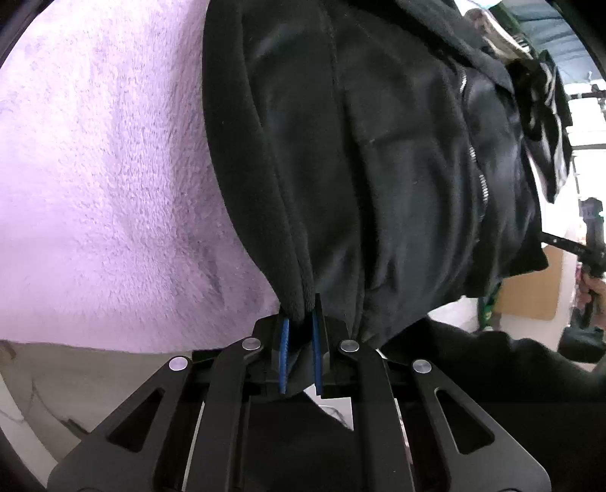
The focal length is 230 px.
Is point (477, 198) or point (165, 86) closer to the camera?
point (165, 86)

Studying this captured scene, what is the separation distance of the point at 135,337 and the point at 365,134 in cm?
23.4

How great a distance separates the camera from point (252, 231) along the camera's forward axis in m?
0.106

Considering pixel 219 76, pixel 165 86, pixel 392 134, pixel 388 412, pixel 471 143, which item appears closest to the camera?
pixel 388 412

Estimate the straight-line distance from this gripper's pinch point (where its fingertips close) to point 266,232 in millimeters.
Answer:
51

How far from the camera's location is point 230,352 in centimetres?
7.2

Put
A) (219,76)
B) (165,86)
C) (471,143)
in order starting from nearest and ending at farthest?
(219,76) → (165,86) → (471,143)

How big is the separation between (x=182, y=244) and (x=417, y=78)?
0.237 m

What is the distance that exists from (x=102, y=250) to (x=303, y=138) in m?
0.155

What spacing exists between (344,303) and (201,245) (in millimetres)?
107

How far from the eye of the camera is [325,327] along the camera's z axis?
0.293ft

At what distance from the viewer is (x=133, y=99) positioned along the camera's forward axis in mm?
103

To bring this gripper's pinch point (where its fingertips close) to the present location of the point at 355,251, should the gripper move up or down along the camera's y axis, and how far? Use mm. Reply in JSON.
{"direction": "up", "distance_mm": 32}

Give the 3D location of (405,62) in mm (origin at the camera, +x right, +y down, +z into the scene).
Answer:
(93, -161, 140)

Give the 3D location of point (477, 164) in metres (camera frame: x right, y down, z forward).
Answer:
(0.212, -0.098, 0.205)

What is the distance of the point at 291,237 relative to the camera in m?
0.106

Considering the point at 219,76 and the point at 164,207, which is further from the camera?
the point at 164,207

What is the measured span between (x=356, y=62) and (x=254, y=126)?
0.356 feet

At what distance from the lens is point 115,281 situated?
128mm

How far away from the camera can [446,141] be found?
0.174m

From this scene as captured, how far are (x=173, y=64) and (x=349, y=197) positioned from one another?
16.0 cm

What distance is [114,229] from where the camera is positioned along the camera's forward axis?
4.74 inches

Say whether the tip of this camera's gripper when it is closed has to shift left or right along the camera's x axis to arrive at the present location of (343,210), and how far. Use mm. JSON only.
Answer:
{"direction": "right", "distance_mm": 29}

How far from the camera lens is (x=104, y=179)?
0.107 metres

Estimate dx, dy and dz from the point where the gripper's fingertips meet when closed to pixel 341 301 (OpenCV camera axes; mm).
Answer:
(31, 4, 33)

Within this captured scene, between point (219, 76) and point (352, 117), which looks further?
point (352, 117)

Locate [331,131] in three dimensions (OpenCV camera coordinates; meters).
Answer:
(0.022, -0.075, 0.137)
